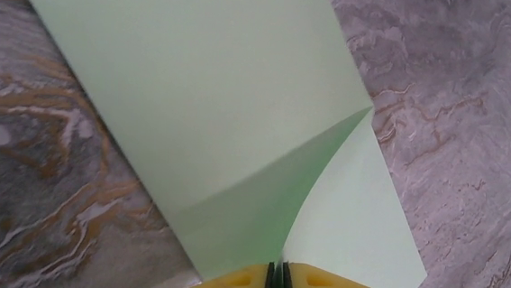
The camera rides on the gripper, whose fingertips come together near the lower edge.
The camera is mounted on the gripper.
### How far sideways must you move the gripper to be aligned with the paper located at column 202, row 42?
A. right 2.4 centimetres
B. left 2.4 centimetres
B. left 2.4 centimetres

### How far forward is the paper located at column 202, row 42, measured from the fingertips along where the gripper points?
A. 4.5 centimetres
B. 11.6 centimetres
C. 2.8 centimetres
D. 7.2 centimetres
A. 4.5 centimetres

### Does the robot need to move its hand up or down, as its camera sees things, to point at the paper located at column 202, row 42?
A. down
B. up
B. up

